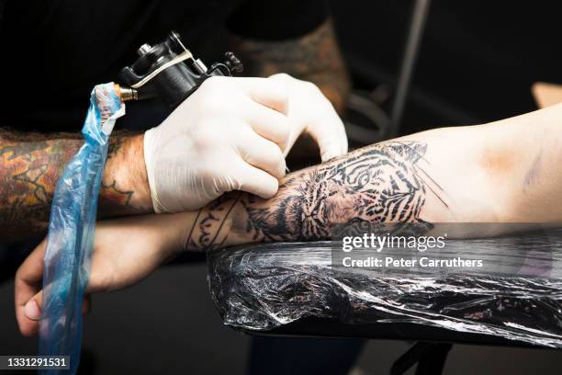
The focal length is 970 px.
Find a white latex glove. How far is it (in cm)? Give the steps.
Pixel: (219, 143)
Edges: (151, 189), (286, 97)
Size in pixels = √((286 − 151)² + (189 − 97)²) = 163 px
Real size ≈ 12.5 cm
Distance = focal length × real size ÷ size in pixels = 970 × 12.5 ÷ 163 = 74.4 cm
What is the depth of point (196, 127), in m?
0.742
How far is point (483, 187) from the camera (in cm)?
73.0
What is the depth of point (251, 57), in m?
1.060
